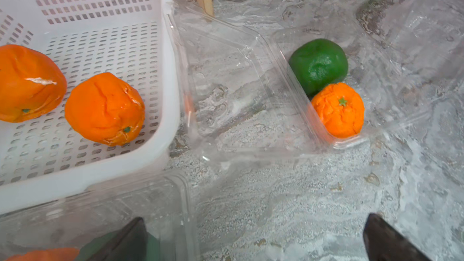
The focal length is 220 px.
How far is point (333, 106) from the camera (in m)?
0.240
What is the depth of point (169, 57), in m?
0.201
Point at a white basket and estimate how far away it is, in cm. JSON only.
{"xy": [73, 2], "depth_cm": 35.6}
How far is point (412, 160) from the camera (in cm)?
26.2
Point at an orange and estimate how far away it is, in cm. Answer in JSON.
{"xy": [104, 108], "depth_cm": 21.8}
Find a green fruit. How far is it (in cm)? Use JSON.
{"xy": [319, 64], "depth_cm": 26.3}
